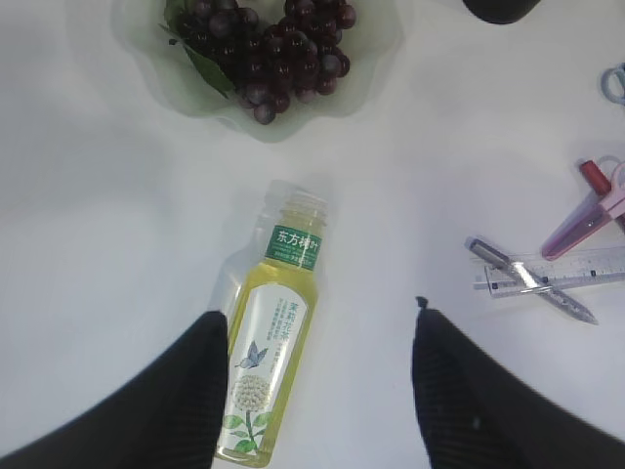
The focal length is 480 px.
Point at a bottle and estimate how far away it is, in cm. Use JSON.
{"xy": [272, 362], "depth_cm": 34.8}
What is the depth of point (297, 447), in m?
0.400
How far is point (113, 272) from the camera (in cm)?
40.1
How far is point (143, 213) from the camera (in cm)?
40.8
